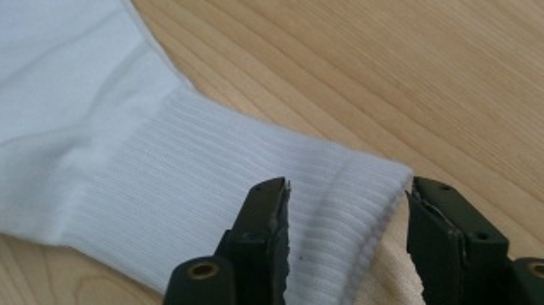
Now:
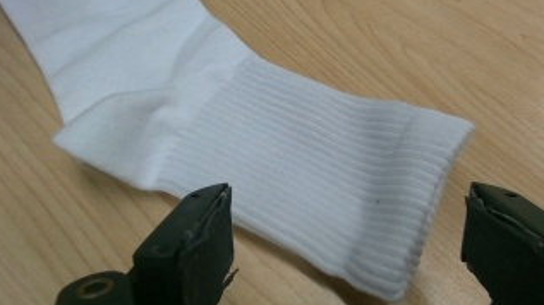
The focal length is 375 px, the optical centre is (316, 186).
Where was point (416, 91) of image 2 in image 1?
[488, 6]
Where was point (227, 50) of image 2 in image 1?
moved
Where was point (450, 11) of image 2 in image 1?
out of view
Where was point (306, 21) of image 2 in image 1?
out of view
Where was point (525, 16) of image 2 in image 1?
out of view
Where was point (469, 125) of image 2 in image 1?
moved
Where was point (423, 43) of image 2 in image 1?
out of view
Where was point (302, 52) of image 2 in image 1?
out of view
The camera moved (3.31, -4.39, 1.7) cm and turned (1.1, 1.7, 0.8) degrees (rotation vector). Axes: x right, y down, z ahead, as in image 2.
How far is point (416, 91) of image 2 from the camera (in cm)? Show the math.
In image 1: (488, 6)
Lens distortion: small
Without the rotation = (488, 6) rotated by (-1.1, -1.7, -0.8) degrees = (471, 15)
Shift in y = 15 - 91 = -76 px
Pixels from centre = 15 - 186 = -171 px
Depth = (focal length * move down - pixels from centre * move ahead) / shift = (375 * (-4.39) - (-171) * 1.7) / (-76) = (-1646.25 - (-290.7)) / (-76) = -1355.55 / (-76) = 17.8 cm
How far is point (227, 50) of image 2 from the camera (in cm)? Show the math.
In image 1: it moved, so can't triangulate
Estimated depth ≈ 16.8 cm
